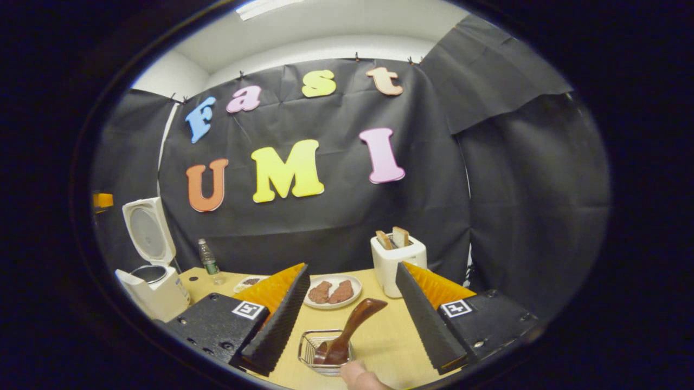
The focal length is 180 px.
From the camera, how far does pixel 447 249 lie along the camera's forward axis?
802mm

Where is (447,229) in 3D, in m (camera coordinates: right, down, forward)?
(0.518, 0.192, 0.800)

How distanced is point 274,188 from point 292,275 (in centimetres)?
73.0

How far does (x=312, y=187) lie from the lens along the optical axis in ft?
2.60

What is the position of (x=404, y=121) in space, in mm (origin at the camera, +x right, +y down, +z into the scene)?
(297, -468, 817)

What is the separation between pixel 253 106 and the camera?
2.520ft

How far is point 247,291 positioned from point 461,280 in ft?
3.82

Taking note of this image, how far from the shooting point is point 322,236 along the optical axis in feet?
2.55

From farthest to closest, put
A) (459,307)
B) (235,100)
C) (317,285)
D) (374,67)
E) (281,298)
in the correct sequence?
(374,67)
(235,100)
(317,285)
(281,298)
(459,307)

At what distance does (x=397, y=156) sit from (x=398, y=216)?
1.105 feet

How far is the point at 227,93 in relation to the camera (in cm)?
74.8

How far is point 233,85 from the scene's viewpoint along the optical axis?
2.481 feet

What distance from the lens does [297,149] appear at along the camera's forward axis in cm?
80.2

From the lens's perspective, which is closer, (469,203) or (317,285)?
(317,285)

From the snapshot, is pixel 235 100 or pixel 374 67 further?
pixel 374 67

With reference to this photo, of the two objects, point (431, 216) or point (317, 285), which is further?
point (431, 216)

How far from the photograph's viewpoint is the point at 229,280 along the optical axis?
1.805ft

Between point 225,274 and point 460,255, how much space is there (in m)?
1.25

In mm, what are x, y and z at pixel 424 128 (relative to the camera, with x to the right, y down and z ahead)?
(417, -441, 833)

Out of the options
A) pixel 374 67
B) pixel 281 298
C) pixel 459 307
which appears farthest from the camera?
pixel 374 67

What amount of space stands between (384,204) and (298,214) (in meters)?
0.40

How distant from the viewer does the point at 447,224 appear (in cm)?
80.1

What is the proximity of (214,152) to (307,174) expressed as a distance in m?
0.58
